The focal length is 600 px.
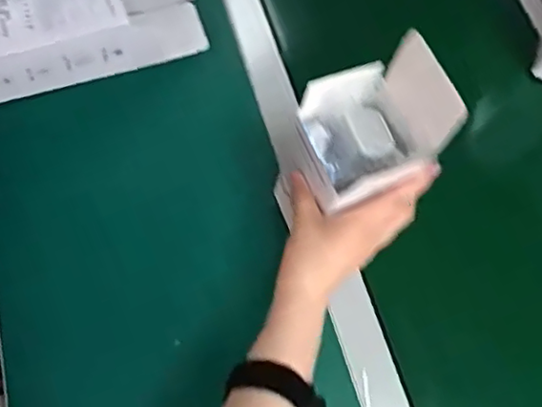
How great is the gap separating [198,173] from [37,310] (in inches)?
10.62

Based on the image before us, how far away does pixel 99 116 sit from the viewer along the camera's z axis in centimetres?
67.6

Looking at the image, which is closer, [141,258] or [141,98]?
[141,98]

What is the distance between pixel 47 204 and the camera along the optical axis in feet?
2.366

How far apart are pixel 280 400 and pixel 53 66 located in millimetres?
396

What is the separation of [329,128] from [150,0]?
12.16 inches

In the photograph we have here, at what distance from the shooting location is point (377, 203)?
1.535 ft

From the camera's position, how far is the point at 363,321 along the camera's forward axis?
1.064 meters

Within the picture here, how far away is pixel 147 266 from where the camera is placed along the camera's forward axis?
2.576ft

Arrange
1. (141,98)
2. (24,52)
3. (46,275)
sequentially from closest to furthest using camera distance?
(24,52), (141,98), (46,275)

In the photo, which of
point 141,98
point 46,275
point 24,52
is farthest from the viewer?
point 46,275

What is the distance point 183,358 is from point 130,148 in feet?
0.949

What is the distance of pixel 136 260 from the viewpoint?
77.9cm

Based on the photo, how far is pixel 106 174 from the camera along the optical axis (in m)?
0.726

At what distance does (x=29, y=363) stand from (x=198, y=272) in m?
0.243

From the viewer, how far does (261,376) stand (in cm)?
41.5

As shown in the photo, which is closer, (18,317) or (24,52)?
(24,52)

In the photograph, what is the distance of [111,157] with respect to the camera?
71.5cm

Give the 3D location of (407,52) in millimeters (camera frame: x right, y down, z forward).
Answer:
(93, -105, 419)

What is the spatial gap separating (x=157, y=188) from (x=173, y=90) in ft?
0.453

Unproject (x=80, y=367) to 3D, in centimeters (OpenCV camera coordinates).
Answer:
(-25.0, 21.2, 77.4)

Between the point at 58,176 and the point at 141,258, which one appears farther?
the point at 141,258

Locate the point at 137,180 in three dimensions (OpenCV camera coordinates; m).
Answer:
(-0.170, -0.029, 0.741)
